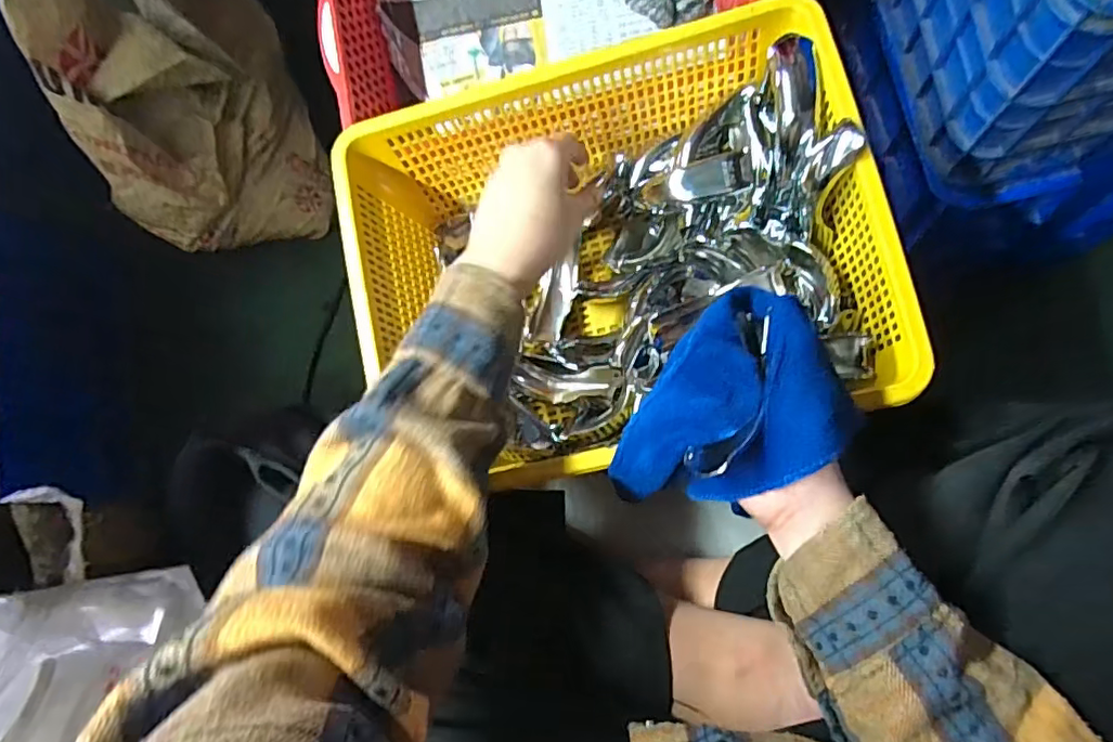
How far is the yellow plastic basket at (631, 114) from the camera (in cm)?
48.9
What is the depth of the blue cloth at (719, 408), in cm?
37.1
